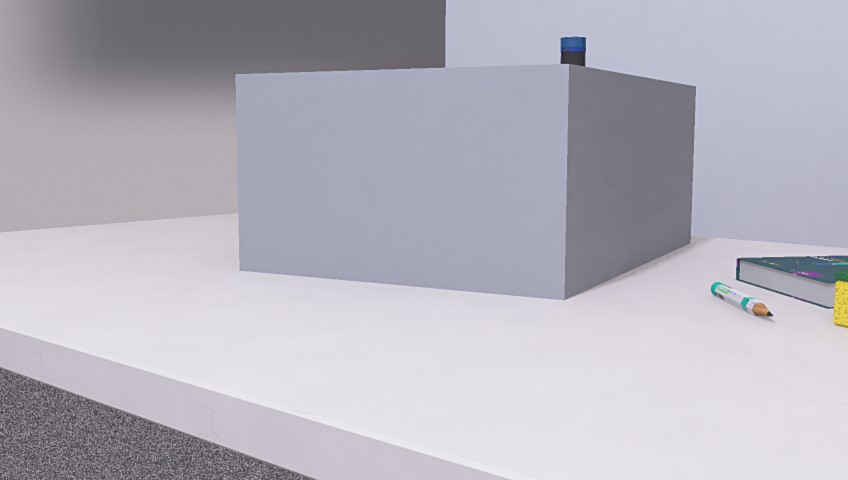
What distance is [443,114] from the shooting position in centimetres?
72.7

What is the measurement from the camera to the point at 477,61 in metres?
1.699

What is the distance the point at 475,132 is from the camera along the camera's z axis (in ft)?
2.348

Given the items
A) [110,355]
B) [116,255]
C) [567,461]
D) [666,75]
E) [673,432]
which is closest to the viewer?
[567,461]

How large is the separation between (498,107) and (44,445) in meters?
2.613

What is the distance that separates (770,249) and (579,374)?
1.915 feet

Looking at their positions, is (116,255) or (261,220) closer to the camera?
(261,220)

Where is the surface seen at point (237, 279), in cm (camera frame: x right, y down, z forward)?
(-15.4, 3.3, 78.8)

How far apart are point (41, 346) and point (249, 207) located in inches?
11.01

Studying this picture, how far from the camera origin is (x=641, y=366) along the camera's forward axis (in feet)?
1.649

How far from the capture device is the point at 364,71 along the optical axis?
0.756 meters

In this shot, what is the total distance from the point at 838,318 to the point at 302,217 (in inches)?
16.48

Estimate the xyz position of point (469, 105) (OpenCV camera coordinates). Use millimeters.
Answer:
(34, -101, 716)

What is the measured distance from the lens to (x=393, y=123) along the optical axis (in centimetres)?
74.8

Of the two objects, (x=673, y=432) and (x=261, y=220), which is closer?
(x=673, y=432)

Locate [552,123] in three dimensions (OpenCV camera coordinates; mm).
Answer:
(92, -84, 686)

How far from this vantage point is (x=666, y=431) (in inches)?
15.53

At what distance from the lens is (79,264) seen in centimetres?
87.3

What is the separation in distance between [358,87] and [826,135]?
2.697ft

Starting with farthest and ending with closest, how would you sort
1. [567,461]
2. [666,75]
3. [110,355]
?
1. [666,75]
2. [110,355]
3. [567,461]

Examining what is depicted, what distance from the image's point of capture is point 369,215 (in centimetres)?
76.8

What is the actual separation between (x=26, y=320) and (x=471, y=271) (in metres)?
0.315

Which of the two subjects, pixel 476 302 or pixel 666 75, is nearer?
pixel 476 302
